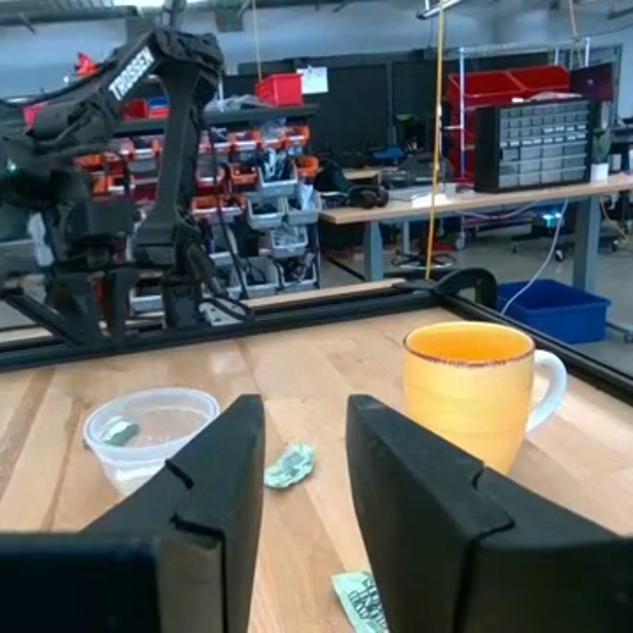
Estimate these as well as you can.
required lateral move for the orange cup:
Right.
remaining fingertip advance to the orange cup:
23.4 centimeters.
